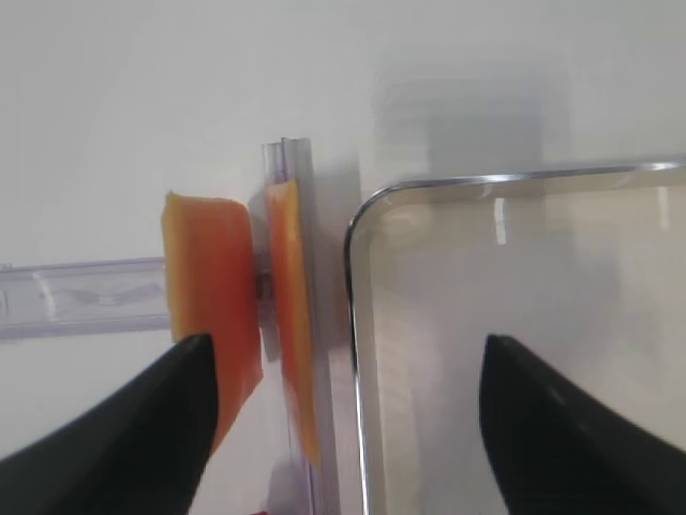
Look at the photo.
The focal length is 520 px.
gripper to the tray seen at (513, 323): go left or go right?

My answer: right.

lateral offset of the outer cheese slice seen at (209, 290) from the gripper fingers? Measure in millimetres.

45 millimetres left, more or less.

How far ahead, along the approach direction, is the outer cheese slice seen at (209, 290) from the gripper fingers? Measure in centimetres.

Estimated 5.4 centimetres.

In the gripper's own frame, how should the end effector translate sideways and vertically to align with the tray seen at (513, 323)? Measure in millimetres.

Move 80 millimetres right and 59 millimetres down.

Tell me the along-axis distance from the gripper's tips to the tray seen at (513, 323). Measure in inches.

Estimated 4.4 inches.

